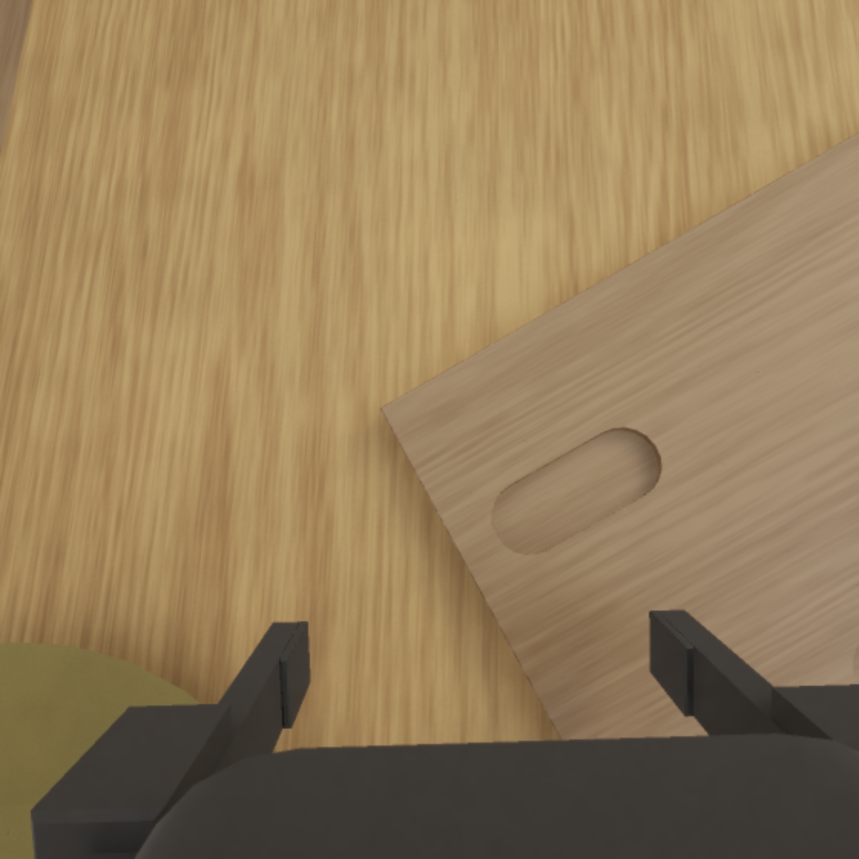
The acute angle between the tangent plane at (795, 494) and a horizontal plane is 0 degrees.
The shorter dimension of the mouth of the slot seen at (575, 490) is 0.02 m.
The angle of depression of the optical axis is 75 degrees.
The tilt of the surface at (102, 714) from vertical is 82 degrees.
